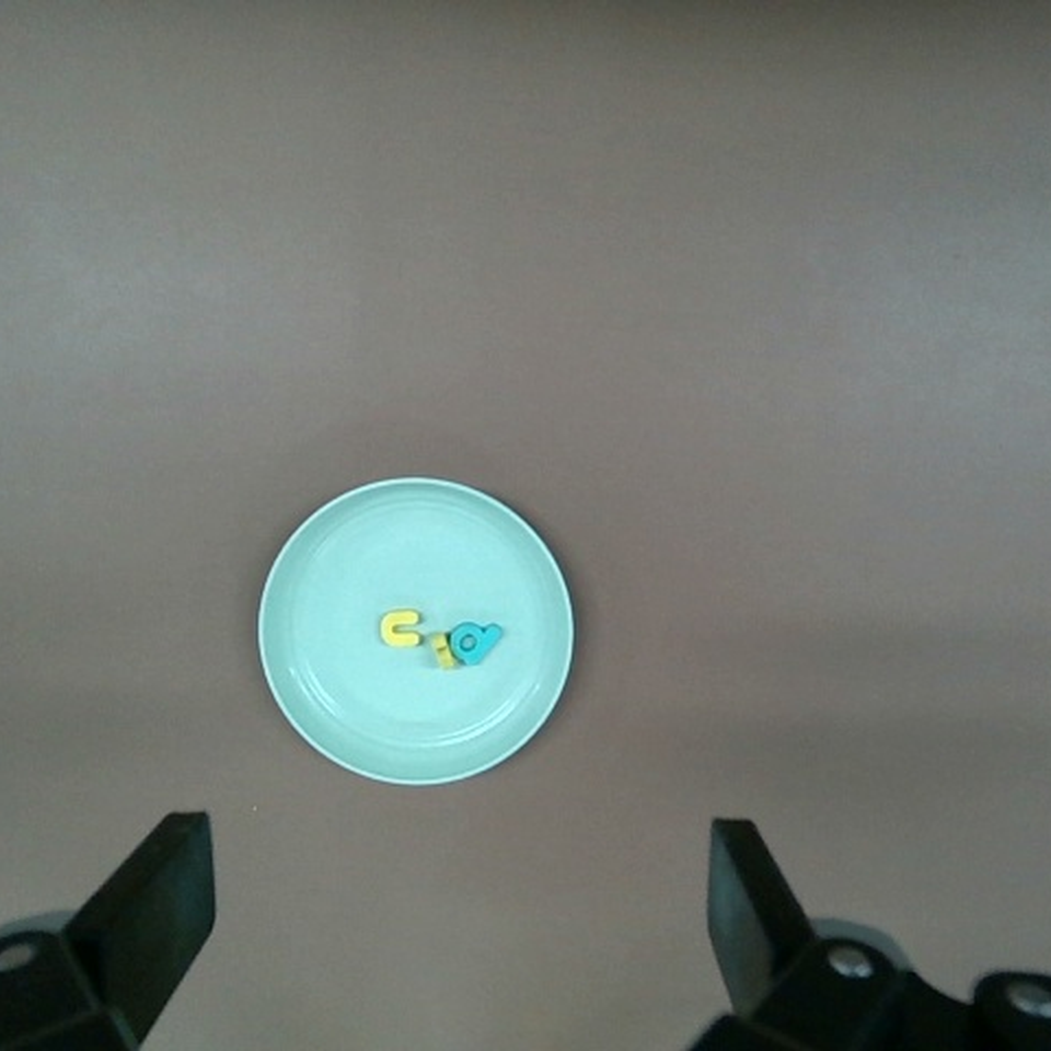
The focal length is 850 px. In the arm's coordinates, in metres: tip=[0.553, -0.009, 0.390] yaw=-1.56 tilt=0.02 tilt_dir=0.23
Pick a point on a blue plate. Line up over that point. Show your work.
Blue plate: pixel (423, 546)
Spot straight below the gripper: (505, 564)
Offset right in the picture ~ -0.052 m
Offset up in the picture ~ 0.013 m
Picture right, in the arm's axes = (cos(yaw), sin(yaw)) = (cos(-1.56), sin(-1.56)) = (0.011, -1.000)
Picture up, in the arm's axes = (-sin(yaw), cos(yaw)) = (1.000, 0.011)
Move = offset right * picture right + offset up * picture up = -0.052 * (0.011, -1.000) + 0.013 * (1.000, 0.011) = (0.012, 0.052) m
Goal = tip + move = (0.553, -0.009) + (0.012, 0.052) = (0.565, 0.043) m
Length of the move = sqrt(0.012**2 + 0.052**2) = 0.053 m
Already lined up (within 0.02 m)? 0.053 >= 0.02, so no
